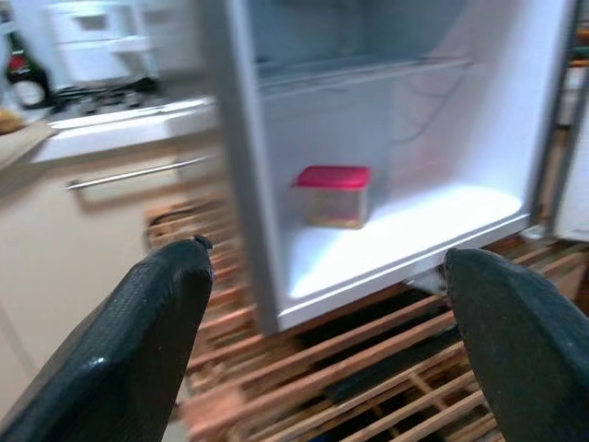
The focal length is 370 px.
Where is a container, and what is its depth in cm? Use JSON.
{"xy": [333, 195], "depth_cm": 48.4}
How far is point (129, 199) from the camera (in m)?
0.708
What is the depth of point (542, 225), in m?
0.503
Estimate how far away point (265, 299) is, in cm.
37.4
